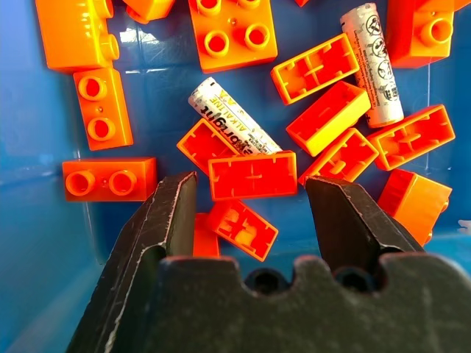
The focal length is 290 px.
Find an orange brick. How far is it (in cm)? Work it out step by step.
Location: (252, 176)
Edges: (210, 179), (296, 172)
Size in pixels = √((296 - 210)² + (179 - 172)²) = 86 px
Actual size ≈ 3.4 cm
Distance = focal length × actual size / size in pixels = 290 × 3.4 / 86 = 11.5 cm
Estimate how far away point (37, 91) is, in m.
0.104
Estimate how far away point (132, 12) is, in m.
0.115
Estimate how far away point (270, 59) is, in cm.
12.5
